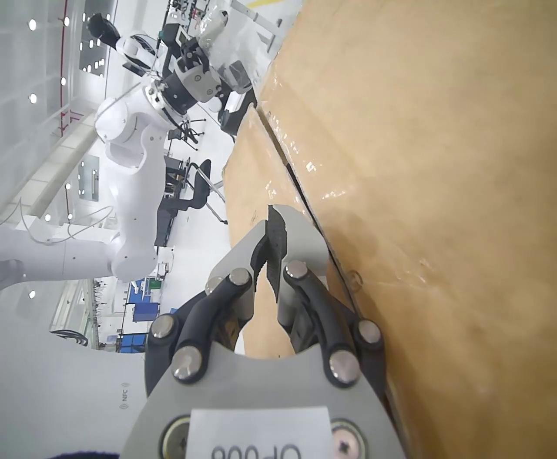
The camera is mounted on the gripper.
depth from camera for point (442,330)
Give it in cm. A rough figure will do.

It's 7 cm away.

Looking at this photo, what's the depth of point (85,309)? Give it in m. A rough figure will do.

4.88 m, roughly.

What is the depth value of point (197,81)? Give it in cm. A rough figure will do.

About 33 cm from the camera.

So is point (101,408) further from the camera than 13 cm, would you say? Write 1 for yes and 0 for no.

1

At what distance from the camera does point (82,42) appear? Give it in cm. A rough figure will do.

475 cm from the camera.

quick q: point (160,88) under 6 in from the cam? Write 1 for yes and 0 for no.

0

